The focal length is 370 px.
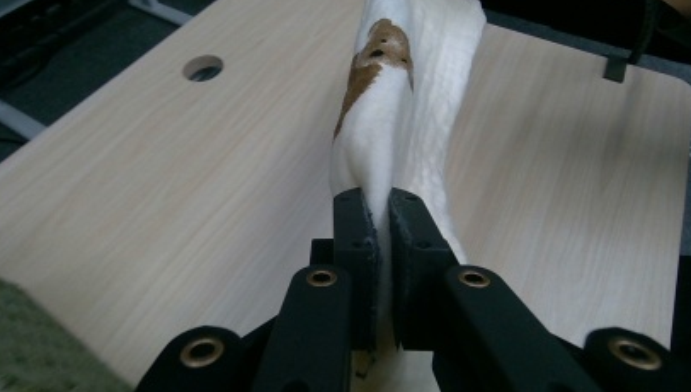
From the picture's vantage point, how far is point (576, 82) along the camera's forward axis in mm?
420

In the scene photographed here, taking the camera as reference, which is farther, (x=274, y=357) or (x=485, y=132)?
(x=485, y=132)

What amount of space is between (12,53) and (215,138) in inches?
69.98

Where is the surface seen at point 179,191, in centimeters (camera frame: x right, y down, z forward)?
(-15.8, -0.4, 34.9)

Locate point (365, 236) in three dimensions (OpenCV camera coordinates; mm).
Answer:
(4, 9, 81)

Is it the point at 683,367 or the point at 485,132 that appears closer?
the point at 683,367

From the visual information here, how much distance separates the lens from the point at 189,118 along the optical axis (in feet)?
1.312

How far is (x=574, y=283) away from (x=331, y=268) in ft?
0.972

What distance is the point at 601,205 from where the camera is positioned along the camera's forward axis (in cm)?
33.4

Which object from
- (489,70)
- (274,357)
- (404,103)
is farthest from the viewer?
(489,70)

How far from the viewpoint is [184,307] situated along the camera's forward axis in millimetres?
290

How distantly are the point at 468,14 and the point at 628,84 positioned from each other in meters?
0.365

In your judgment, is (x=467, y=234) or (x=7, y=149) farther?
(x=7, y=149)

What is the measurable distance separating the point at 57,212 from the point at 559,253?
45.0 cm

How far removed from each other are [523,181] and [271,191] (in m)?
0.238

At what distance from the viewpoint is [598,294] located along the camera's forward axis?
292mm

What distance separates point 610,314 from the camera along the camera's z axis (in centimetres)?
28.4

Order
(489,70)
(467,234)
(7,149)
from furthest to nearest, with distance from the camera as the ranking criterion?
(7,149)
(489,70)
(467,234)

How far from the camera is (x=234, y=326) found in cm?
28.2

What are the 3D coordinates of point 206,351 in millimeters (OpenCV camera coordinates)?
(-22, 24, 57)

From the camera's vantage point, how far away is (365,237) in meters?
0.081

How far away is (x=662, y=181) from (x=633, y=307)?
0.139 meters

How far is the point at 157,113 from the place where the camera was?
1.328 ft
